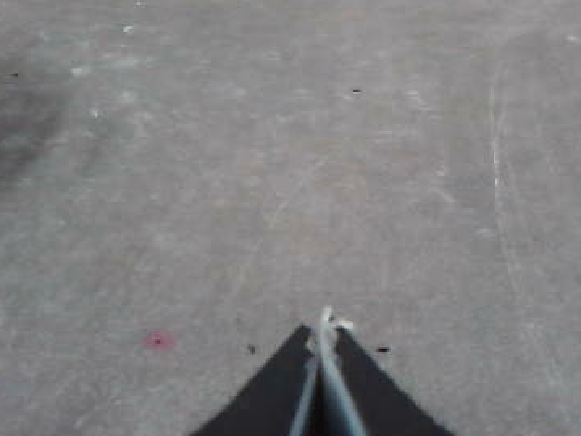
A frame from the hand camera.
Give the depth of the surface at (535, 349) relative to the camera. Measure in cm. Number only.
29.2
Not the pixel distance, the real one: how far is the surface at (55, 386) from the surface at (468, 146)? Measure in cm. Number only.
26.8
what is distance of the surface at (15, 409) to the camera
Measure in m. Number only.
0.263
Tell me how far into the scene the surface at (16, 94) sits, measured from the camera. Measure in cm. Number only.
45.9
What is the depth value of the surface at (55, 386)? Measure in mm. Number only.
271
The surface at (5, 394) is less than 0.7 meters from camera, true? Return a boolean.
true
